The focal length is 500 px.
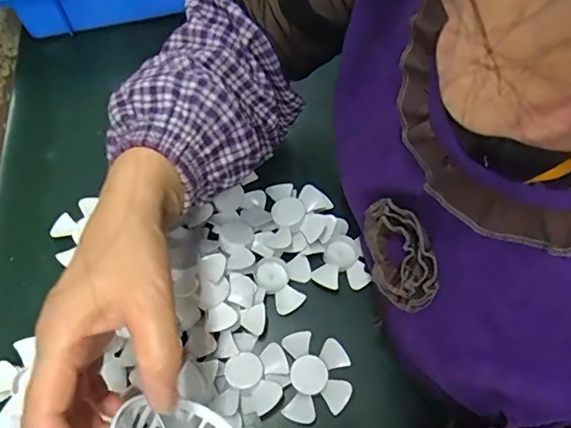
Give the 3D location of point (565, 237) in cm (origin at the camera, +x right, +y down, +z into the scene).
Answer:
(12.5, 1.1, 22.4)

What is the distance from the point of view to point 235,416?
0.39 metres

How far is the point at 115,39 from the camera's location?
1.952 feet

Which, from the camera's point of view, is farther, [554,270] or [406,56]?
[406,56]

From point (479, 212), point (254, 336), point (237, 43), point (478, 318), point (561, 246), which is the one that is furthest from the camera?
point (254, 336)

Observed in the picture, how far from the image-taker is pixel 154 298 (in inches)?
9.96

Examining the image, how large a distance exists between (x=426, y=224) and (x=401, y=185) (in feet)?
0.12

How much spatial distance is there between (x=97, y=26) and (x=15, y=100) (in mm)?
135

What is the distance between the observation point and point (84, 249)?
274mm

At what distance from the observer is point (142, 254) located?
0.27 metres

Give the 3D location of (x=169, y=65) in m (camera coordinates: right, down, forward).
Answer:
(-0.079, -0.102, 0.344)

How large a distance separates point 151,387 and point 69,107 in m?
0.40

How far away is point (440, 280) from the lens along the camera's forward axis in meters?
0.30

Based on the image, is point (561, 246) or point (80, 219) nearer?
point (561, 246)

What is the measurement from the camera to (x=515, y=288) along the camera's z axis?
260mm

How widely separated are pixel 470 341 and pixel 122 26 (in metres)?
0.52

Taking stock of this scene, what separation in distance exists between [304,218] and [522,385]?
237 millimetres

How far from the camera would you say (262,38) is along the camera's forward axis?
373 mm

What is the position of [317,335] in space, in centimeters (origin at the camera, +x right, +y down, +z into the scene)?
(2.8, 10.6, 43.6)

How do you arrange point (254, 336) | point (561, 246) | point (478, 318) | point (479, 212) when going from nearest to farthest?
point (561, 246)
point (479, 212)
point (478, 318)
point (254, 336)

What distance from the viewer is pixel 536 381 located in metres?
0.26

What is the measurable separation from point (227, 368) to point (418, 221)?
0.667 ft

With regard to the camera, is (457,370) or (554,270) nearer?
(554,270)
